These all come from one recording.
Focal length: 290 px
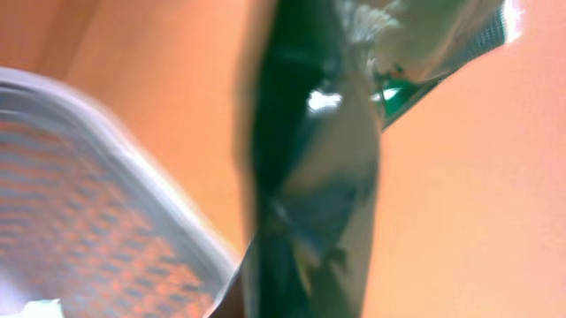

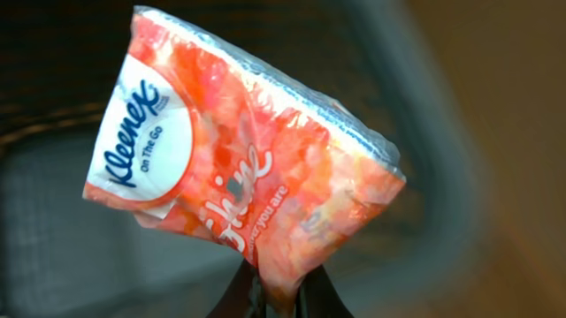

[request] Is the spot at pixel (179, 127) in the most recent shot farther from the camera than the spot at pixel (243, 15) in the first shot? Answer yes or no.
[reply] No
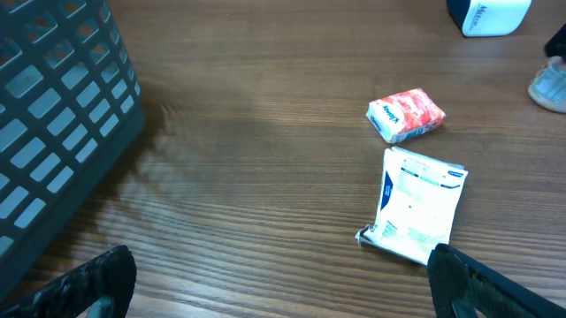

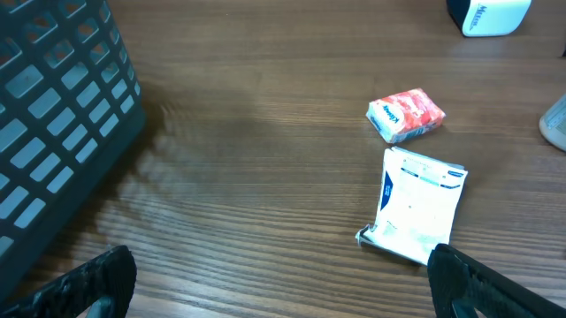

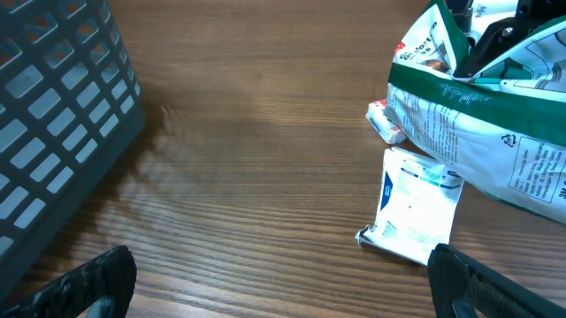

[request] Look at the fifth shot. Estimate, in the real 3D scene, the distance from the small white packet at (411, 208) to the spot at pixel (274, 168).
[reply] 5.8 inches
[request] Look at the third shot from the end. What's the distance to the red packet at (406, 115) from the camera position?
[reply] 12.8 inches
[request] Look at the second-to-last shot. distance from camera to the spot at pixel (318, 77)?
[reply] 16.3 inches
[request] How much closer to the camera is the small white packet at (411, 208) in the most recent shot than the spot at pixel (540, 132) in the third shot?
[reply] 2.8 inches
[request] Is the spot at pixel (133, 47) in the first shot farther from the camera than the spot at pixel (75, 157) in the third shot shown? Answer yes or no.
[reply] Yes
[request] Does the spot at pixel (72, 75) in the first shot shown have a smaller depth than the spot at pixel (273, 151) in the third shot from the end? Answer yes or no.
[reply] No
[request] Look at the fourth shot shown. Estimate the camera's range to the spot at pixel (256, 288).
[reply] 10.0 inches
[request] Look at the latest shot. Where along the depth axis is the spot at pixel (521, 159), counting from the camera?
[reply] 6.7 inches
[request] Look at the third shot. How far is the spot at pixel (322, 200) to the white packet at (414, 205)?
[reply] 3.5 inches
